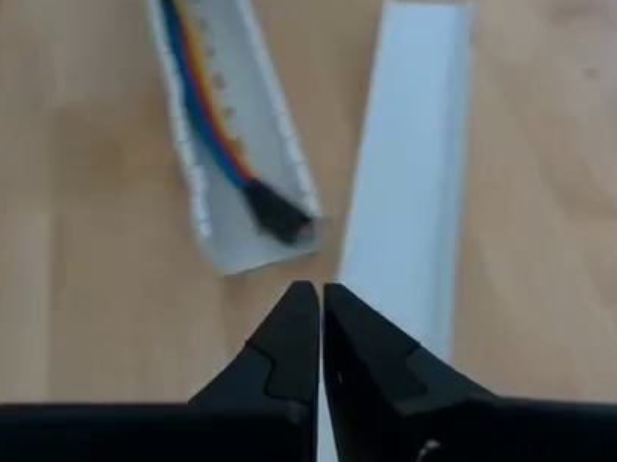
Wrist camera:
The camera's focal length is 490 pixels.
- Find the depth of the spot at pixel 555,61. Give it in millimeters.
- About 304 millimeters.
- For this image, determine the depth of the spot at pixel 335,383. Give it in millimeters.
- About 87 millimeters.
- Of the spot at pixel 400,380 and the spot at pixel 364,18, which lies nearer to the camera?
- The spot at pixel 400,380.
